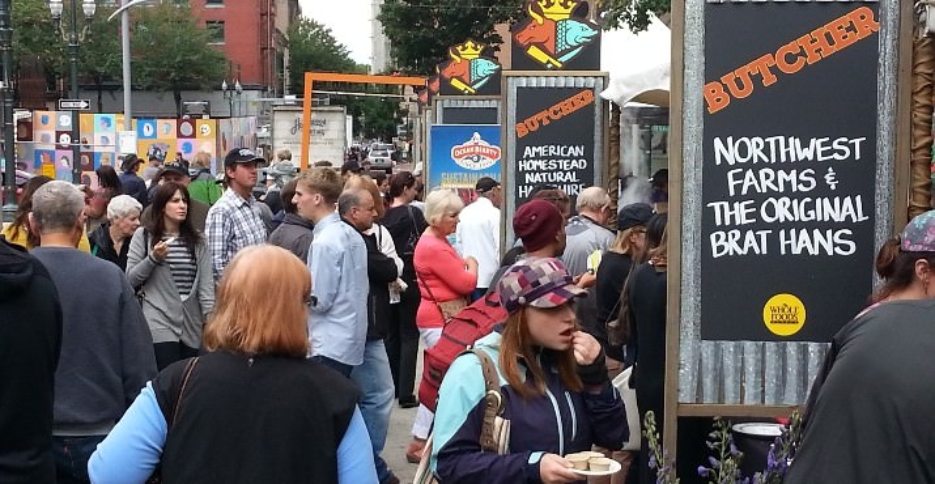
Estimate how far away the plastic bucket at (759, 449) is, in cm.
545.3
